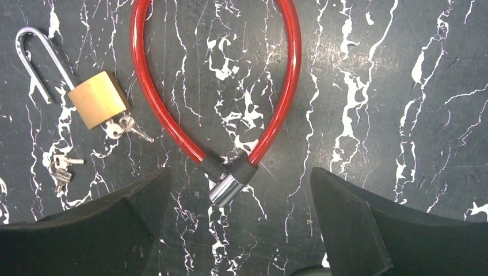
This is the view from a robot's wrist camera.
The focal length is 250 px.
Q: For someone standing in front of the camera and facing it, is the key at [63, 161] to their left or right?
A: Right.
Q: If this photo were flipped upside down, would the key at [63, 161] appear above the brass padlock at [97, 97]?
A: Yes.
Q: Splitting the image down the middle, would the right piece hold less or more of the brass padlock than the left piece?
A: Less.
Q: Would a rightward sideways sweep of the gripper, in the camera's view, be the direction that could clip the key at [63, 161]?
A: No.
